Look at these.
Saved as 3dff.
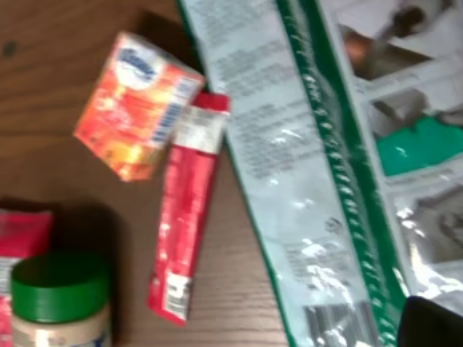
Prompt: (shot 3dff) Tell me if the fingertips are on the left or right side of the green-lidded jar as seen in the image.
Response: right

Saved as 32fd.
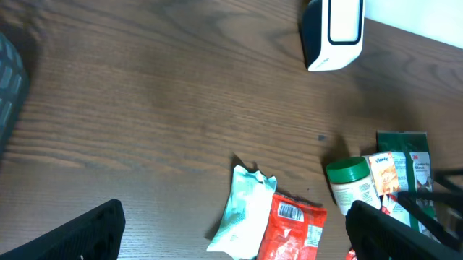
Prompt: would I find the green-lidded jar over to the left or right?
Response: right

